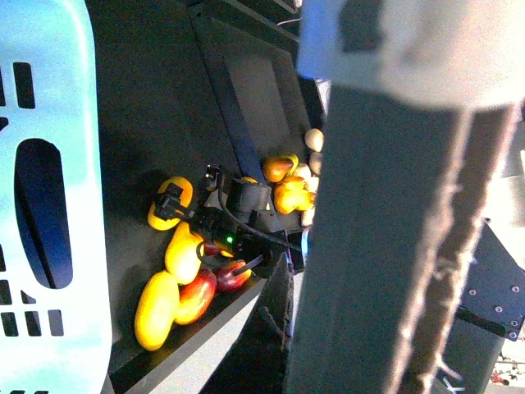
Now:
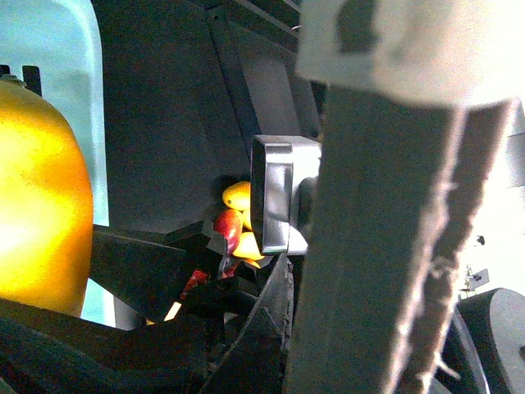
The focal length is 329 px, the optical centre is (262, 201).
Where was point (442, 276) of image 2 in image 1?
on the gripper
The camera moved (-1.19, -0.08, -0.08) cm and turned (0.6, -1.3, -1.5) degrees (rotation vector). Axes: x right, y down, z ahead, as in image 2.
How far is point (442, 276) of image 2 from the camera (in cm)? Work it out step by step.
Same point in image 1: it moves with the camera, so can't triangulate
Depth ≈ 7.3 cm
